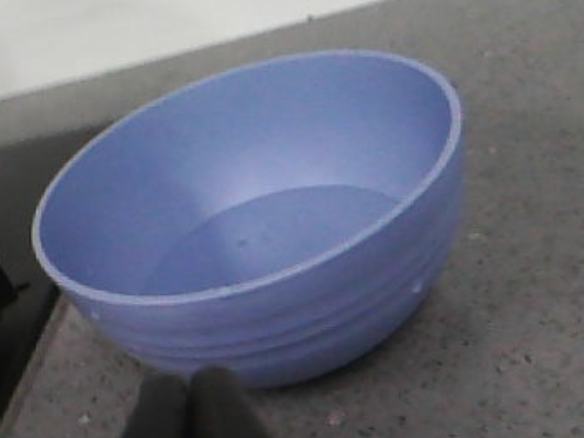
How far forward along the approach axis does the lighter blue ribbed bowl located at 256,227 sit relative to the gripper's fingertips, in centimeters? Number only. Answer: 22.4
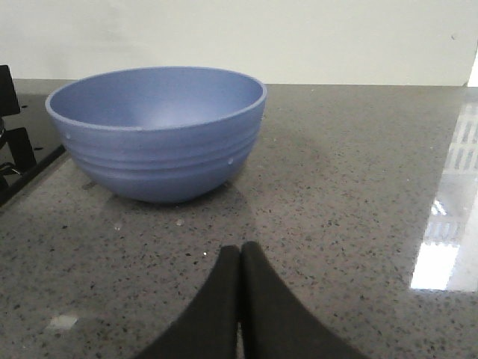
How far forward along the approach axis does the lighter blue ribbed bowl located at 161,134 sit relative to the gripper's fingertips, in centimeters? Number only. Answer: 9.4
